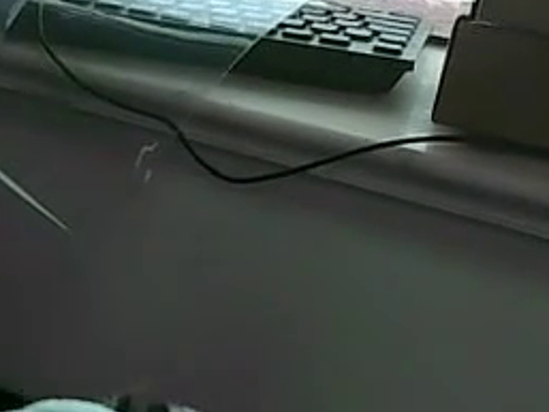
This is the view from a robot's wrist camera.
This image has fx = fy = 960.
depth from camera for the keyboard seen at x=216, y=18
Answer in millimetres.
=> 502 millimetres
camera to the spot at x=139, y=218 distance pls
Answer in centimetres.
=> 52.0 centimetres
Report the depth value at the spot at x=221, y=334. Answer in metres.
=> 0.528 metres
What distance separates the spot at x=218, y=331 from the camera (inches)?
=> 20.8 inches
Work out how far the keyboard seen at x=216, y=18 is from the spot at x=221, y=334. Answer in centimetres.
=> 16.9 centimetres
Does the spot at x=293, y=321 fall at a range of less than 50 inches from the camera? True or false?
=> true
